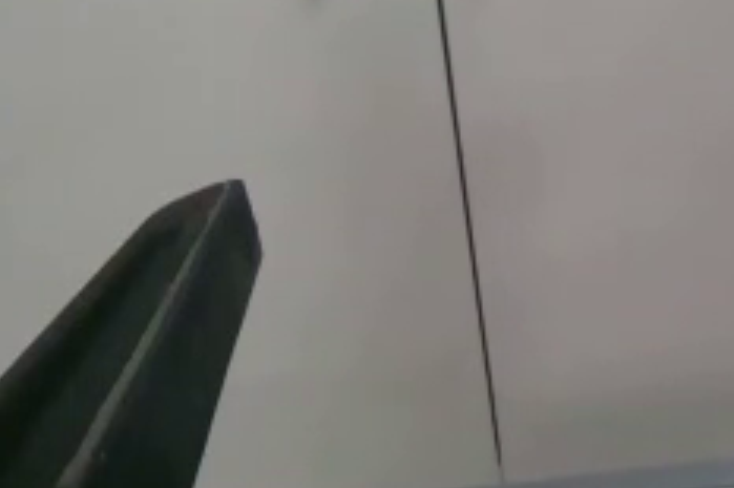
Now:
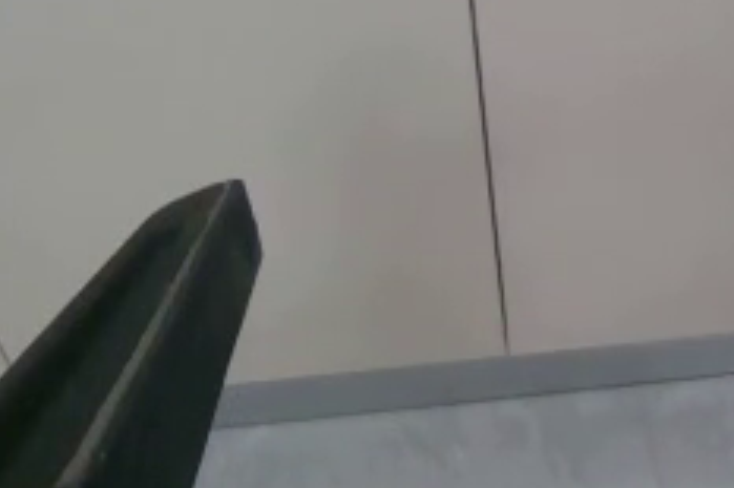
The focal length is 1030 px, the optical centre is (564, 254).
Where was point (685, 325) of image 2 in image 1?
[702, 446]
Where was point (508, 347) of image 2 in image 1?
[503, 475]
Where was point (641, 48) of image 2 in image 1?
[656, 162]
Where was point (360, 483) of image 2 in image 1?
out of view
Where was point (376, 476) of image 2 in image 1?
out of view
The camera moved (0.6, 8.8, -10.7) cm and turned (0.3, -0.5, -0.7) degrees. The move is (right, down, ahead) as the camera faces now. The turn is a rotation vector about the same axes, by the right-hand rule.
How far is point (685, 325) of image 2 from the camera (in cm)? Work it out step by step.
In image 1: (702, 446)
Lens distortion: small
With the camera's turn undone = (702, 446) rotated by (-0.3, 0.5, 0.7) degrees = (709, 454)
Disparity in y = 454 - 325 = 129 px
Pixels from centre = 454 - 254 = 200 px
Depth = (focal length × move down - pixels from centre × move ahead) / disparity = (1030 × 8.8 - 200 × (-10.7)) / 129 = (9064 - (-2140)) / 129 = 11204 / 129 = 86.9 cm
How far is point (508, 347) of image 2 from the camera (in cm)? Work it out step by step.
In image 1: (503, 475)
Lens distortion: small
With the camera's turn undone = (503, 475) rotated by (-0.3, 0.5, 0.7) degrees = (509, 480)
Disparity in y = 480 - 347 = 133 px
Pixels from centre = 480 - 254 = 226 px
Depth = (focal length × move down - pixels from centre × move ahead) / disparity = (1030 × 8.8 - 226 × (-10.7)) / 133 = (9064 - (-2418.2)) / 133 = 11482.2 / 133 = 86.3 cm
